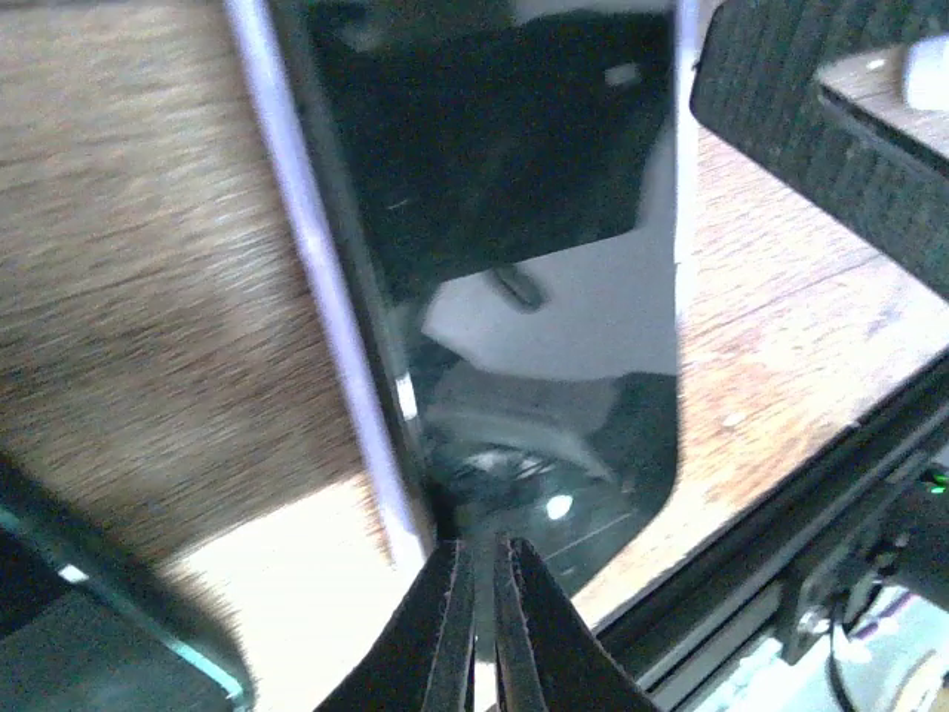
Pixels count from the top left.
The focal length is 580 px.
Is the separation between the phone seen at (485, 156) and the tool tip below 5 inches? Reply YES or NO.
=> YES.
